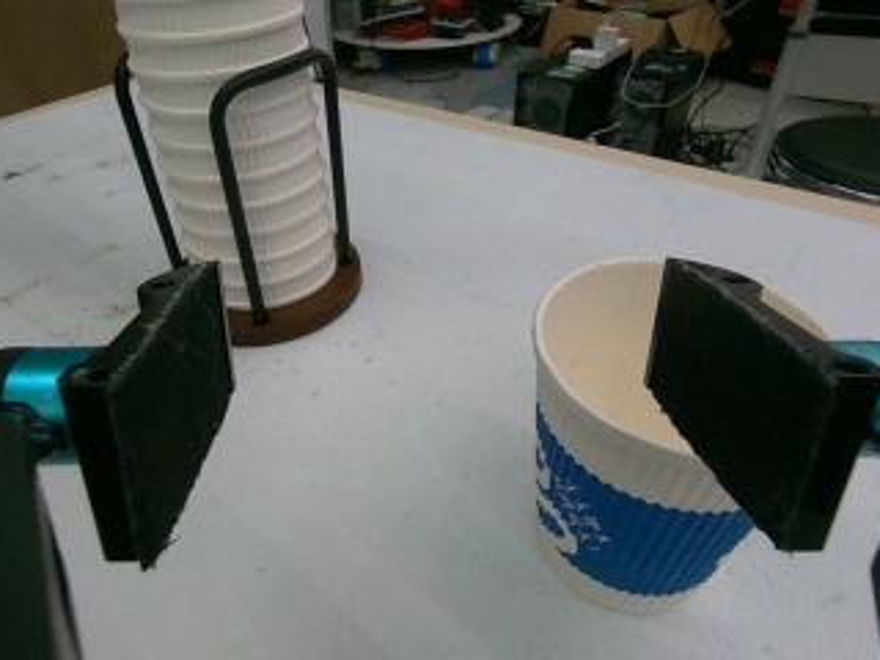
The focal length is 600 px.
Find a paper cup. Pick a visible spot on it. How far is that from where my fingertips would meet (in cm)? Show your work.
Where the fingertips would meet: at (439, 374), depth ≈ 11.2 cm
Paper cup: at (642, 526), depth ≈ 15.1 cm
Forward = object depth − fingertip depth = 15.1 − 11.2 = 3.9 cm
Right of the fingertips ≈ 5.4 cm
Down from the fingertips ≈ 4.1 cm
Distance = √(forward² + right² + down²) = √(3.9² + 5.4² + 4.1²) = 7.8 cm
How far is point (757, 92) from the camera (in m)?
2.44
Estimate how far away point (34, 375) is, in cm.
8.0
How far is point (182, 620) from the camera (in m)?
0.19
